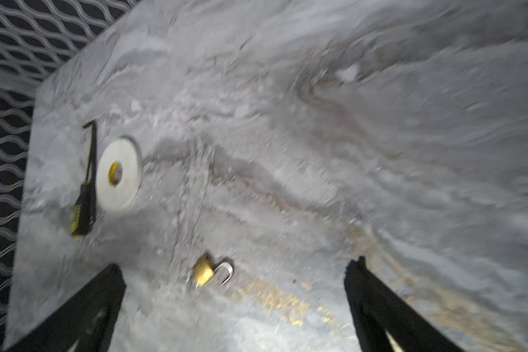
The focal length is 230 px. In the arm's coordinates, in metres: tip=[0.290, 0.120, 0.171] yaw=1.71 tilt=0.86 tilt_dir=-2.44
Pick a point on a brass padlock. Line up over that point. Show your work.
Brass padlock: at (203, 270)
Spot straight below the gripper: (317, 232)
Offset right in the image: about -0.136 m
Offset up in the image: about -0.046 m
Image right, in the arm's axes = (cos(yaw), sin(yaw)) = (cos(1.71), sin(1.71)) = (-0.139, 0.990)
Image up, in the arm's axes = (-sin(yaw), cos(yaw)) = (-0.990, -0.139)
Move = offset right * image right + offset up * image up = -0.136 * (-0.139, 0.990) + (-0.046) * (-0.990, -0.139) = (0.064, -0.128) m
Target = tip + move = (0.290, 0.120) + (0.064, -0.128) = (0.354, -0.008) m
Length of the move = sqrt(0.064^2 + (-0.128)^2) = 0.143 m
Lined up before the move (within 0.02 m)? 0.143 >= 0.02, so no
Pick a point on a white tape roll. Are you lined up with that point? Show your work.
White tape roll: at (120, 162)
Spot straight below the gripper: (317, 232)
Offset right in the image: about -0.322 m
Offset up in the image: about 0.095 m
Image right, in the arm's axes = (cos(yaw), sin(yaw)) = (cos(1.71), sin(1.71)) = (-0.139, 0.990)
Image up, in the arm's axes = (-sin(yaw), cos(yaw)) = (-0.990, -0.139)
Move = offset right * image right + offset up * image up = -0.322 * (-0.139, 0.990) + 0.095 * (-0.990, -0.139) = (-0.049, -0.332) m
Target = tip + move = (0.290, 0.120) + (-0.049, -0.332) = (0.241, -0.212) m
Length of the move = sqrt((-0.049)^2 + (-0.332)^2) = 0.336 m
Lined up (within 0.02 m)? 0.336 >= 0.02, so no
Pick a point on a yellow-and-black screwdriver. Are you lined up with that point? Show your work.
Yellow-and-black screwdriver: at (84, 217)
Spot straight below the gripper: (317, 232)
Offset right in the image: about -0.408 m
Offset up in the image: about 0.007 m
Image right, in the arm's axes = (cos(yaw), sin(yaw)) = (cos(1.71), sin(1.71)) = (-0.139, 0.990)
Image up, in the arm's axes = (-sin(yaw), cos(yaw)) = (-0.990, -0.139)
Move = offset right * image right + offset up * image up = -0.408 * (-0.139, 0.990) + 0.007 * (-0.990, -0.139) = (0.050, -0.405) m
Target = tip + move = (0.290, 0.120) + (0.050, -0.405) = (0.340, -0.285) m
Length of the move = sqrt(0.050^2 + (-0.405)^2) = 0.408 m
Lined up (within 0.02 m)? 0.408 >= 0.02, so no
